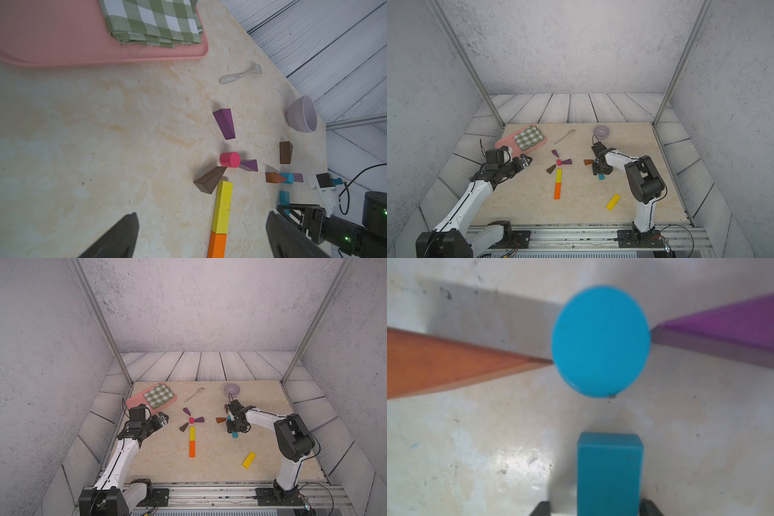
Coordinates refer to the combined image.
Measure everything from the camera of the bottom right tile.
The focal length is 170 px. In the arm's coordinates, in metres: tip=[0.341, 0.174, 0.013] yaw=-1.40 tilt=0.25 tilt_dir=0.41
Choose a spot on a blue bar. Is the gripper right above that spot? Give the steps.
Blue bar: pixel (609, 484)
Where the gripper would land: (597, 505)
Offset right in the image ≈ 0.006 m
Offset up in the image ≈ 0.022 m
Image right, in the arm's axes = (cos(yaw), sin(yaw)) = (cos(-1.40), sin(-1.40)) = (0.170, -0.985)
Image up, in the arm's axes = (-sin(yaw), cos(yaw)) = (0.985, 0.170)
Move = offset right × image right + offset up × image up = 0.006 × (0.170, -0.985) + 0.022 × (0.985, 0.170) = (0.023, -0.002) m
New position = tip + move = (0.341, 0.174) + (0.023, -0.002) = (0.364, 0.172) m
Distance to move = √(0.023² + (-0.002)²) = 0.023 m
Lined up (within 0.02 m)? 0.023 ≥ 0.02, so no
